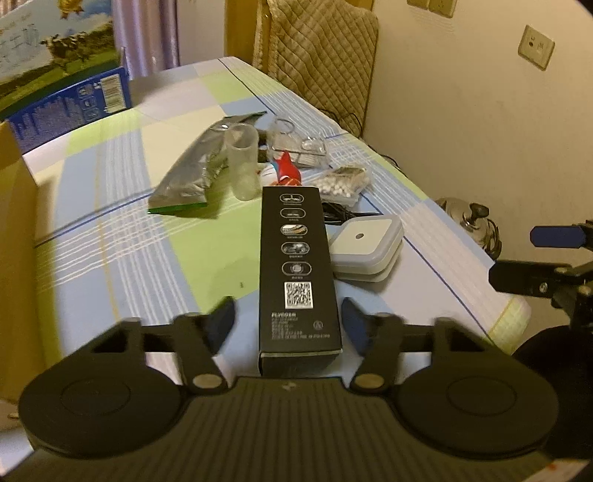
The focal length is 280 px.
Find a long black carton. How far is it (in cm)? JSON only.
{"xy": [297, 259], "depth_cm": 16.4}
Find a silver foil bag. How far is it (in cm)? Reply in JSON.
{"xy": [196, 167], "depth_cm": 26.5}
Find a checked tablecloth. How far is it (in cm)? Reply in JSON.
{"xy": [130, 222], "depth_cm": 27.2}
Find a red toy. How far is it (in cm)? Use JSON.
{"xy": [287, 170], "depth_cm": 27.6}
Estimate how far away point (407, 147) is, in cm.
83.4
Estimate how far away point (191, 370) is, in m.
0.064
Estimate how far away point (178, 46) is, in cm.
110.0
